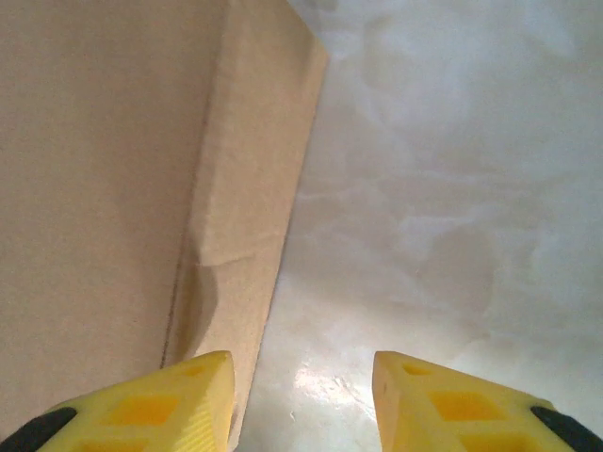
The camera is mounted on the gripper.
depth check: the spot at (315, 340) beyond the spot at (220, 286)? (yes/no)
Yes.
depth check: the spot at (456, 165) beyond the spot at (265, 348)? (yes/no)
No.
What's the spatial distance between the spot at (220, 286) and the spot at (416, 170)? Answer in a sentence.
My estimate is 6.9 cm.
